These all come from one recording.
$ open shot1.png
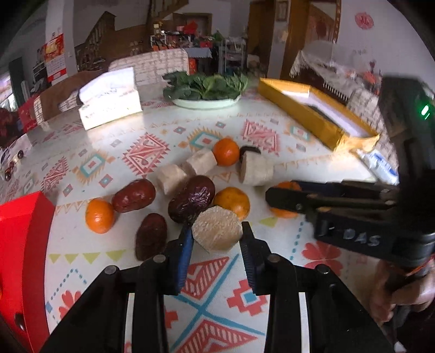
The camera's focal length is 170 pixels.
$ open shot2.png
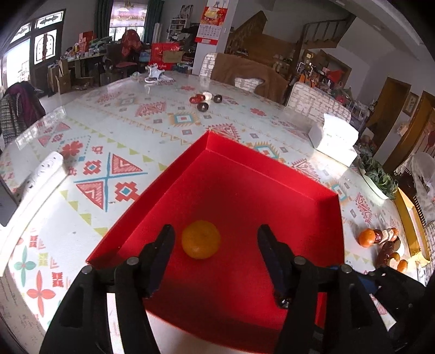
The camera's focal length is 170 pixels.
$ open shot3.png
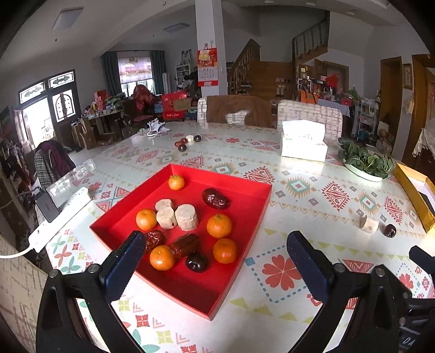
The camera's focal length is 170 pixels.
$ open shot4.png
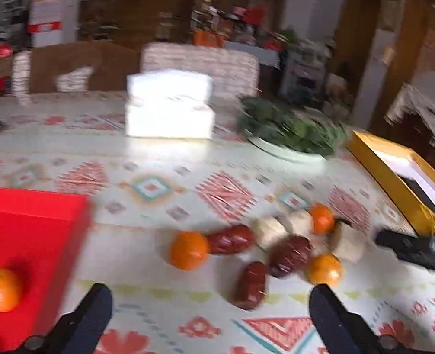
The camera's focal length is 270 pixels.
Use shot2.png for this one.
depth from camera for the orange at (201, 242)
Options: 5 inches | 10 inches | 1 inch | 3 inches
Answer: 5 inches
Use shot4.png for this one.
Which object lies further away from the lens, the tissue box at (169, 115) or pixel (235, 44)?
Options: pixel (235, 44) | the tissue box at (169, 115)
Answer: pixel (235, 44)
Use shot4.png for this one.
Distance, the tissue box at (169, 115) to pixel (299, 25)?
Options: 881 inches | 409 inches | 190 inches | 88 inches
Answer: 190 inches
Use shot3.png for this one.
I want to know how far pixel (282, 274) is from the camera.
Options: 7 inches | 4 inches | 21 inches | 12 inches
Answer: 7 inches
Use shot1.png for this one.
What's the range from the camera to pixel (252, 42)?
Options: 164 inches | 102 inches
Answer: 102 inches
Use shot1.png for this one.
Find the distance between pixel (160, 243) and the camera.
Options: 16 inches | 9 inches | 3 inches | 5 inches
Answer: 5 inches
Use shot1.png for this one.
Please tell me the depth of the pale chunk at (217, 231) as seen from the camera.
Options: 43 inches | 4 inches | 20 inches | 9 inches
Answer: 4 inches
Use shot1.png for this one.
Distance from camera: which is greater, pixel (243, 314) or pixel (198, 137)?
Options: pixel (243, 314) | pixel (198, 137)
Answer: pixel (198, 137)
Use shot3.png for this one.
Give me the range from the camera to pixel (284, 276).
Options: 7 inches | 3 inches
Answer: 7 inches
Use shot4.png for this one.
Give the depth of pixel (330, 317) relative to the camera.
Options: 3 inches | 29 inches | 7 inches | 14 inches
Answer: 3 inches
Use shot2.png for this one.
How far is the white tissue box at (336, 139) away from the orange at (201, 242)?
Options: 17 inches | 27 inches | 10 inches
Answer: 17 inches
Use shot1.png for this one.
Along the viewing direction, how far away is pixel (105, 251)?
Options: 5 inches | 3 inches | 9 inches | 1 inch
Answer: 5 inches
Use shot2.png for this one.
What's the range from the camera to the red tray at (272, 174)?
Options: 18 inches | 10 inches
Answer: 10 inches
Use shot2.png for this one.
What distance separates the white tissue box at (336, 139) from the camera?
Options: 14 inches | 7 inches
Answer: 14 inches
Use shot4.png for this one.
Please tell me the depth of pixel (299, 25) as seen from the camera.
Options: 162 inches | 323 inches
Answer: 162 inches
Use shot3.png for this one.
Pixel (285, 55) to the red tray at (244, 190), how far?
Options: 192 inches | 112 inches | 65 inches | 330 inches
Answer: 192 inches
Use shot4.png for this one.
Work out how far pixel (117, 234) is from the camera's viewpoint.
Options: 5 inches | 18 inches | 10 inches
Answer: 10 inches
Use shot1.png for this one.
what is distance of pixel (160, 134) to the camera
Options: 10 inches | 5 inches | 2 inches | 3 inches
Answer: 10 inches
